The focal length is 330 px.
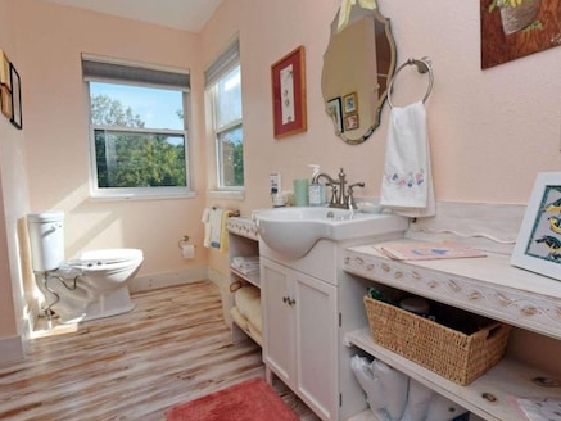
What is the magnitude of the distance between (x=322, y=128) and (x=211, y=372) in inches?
56.9

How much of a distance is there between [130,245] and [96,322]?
813mm

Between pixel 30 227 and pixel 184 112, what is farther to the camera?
pixel 184 112

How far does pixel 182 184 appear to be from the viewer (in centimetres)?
352

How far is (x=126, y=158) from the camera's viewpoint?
10.7 ft

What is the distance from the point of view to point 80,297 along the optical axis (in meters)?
2.69

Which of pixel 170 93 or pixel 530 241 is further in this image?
pixel 170 93

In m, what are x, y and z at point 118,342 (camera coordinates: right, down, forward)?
(-1.05, 0.86, 2.25)

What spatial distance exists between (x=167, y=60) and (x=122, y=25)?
0.44 meters

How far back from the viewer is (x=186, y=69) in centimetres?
340

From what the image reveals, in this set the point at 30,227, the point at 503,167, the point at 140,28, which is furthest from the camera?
the point at 140,28

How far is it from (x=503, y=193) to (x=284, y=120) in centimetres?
136

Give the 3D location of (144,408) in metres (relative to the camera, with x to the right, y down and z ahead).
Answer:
(-0.62, 0.91, 1.56)

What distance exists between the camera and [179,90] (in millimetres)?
3429

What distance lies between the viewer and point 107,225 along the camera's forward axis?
313 cm

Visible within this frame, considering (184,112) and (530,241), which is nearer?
(530,241)

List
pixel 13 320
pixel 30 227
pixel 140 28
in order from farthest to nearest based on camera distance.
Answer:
pixel 140 28 > pixel 30 227 > pixel 13 320

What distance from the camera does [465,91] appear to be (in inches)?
42.2

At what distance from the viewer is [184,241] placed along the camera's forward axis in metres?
3.46

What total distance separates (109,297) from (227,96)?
6.48 feet

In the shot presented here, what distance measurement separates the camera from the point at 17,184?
244 cm

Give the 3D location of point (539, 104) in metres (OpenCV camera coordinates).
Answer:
(0.73, -0.30, 0.89)

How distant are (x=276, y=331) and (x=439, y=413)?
748 millimetres
